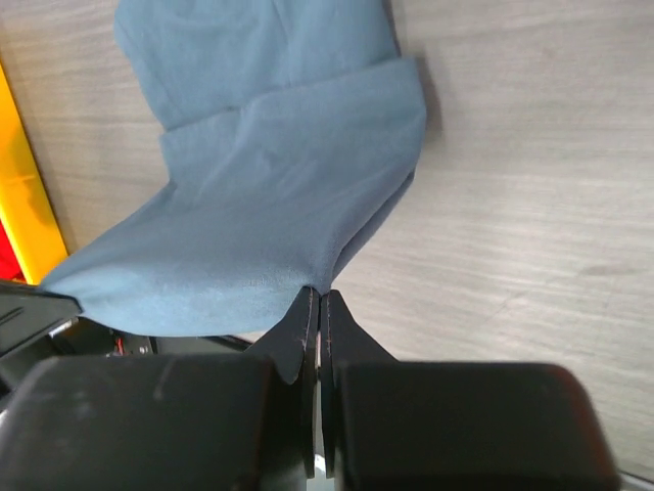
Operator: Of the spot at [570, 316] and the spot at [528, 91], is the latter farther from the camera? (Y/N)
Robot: N
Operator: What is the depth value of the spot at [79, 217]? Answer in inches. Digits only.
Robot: 20.3
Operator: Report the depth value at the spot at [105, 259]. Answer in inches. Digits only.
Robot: 10.9
